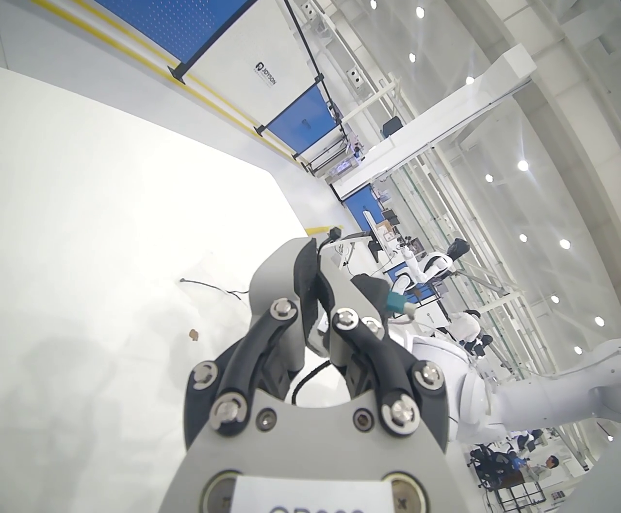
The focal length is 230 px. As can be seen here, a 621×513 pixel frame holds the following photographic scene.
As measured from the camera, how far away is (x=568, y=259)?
3.847 meters

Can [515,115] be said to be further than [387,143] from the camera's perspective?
No

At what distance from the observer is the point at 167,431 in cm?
19.1

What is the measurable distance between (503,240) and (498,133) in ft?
7.392

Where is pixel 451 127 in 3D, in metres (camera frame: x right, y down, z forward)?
(2.273, -2.191, 3.803)

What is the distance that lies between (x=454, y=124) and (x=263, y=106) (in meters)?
3.104

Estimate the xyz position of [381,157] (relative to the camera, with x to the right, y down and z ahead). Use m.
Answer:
(1.352, -2.084, 4.819)

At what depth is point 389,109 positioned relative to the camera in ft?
17.144

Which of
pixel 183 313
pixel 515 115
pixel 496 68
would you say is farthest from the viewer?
pixel 515 115

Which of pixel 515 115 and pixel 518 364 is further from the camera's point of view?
pixel 518 364

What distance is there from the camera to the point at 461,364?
265mm

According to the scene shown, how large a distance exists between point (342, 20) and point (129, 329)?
7.082m

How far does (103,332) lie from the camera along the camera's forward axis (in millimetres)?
187

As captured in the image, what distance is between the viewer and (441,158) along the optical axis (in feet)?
16.760

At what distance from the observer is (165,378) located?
21.2 centimetres

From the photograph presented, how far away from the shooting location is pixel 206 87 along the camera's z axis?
2.325m

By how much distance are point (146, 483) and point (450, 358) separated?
1.022ft

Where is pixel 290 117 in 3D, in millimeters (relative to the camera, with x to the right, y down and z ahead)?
(-408, -2172, 3570)

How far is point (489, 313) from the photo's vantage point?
5.163 metres

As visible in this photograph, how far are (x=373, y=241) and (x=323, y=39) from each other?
175.79 inches

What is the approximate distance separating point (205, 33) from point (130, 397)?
264.6cm

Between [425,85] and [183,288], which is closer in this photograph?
[183,288]

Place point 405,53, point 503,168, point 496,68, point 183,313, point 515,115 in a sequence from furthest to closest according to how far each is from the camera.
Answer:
point 405,53 > point 503,168 > point 515,115 > point 496,68 > point 183,313
